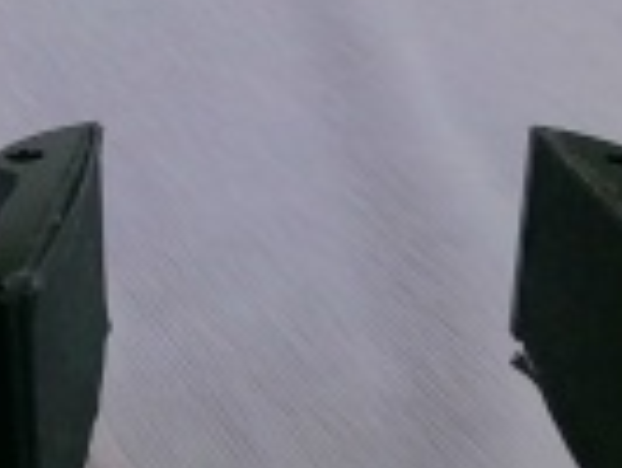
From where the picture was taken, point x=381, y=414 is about 16 cm away.
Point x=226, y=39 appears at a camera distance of 19 cm.
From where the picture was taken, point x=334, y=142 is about 19 cm away.
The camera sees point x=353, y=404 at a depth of 16 cm.
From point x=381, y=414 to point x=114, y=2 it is 9 cm.
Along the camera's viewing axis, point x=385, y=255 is 18 cm out.
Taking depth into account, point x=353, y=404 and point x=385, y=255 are 3 cm apart.
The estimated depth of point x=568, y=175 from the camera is 9 cm.
